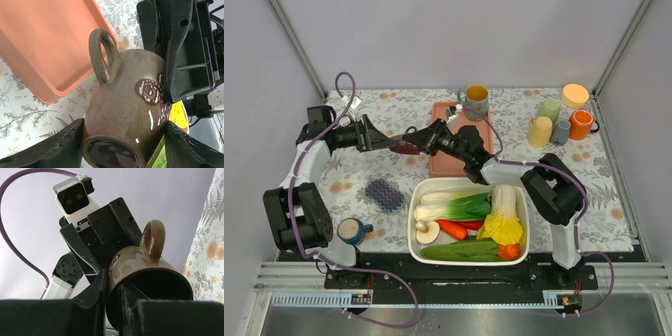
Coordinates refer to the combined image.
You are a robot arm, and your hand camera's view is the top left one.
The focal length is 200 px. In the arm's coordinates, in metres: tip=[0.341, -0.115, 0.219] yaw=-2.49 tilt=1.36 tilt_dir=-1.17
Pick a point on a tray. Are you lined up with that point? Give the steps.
Tray: pixel (30, 32)
Where the gripper would land if it went straight down: (7, 148)
Gap right in the picture ≈ -0.011 m, after correcting for the viewing angle (in raw pixels, the point is right of the landing spot)
Gap up in the picture ≈ 0.180 m
Picture right, in the arm's axes = (cos(yaw), sin(yaw)) = (cos(-2.49), sin(-2.49)) = (-0.795, -0.606)
Picture up, in the arm's axes = (-sin(yaw), cos(yaw)) = (0.606, -0.795)
Move = gap right × picture right + gap up × picture up = -0.011 × (-0.795, -0.606) + 0.180 × (0.606, -0.795) = (0.118, -0.136) m
Target = tip + move = (0.341, -0.115) + (0.118, -0.136) = (0.459, -0.251) m
Distance to move = √(0.118² + (-0.136)²) = 0.180 m
Lined up (within 0.02 m)? 0.180 ≥ 0.02, so no
